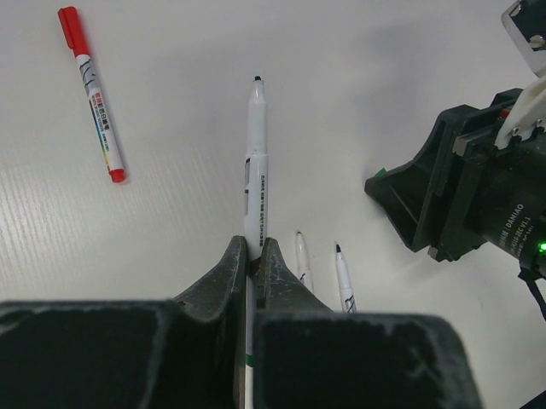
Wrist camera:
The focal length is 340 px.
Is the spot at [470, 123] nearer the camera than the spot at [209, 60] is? Yes.
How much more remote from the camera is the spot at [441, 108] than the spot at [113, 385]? 11.9 in.
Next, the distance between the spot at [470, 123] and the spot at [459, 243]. 2.9 in.
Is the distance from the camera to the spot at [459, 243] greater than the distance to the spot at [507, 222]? Yes.
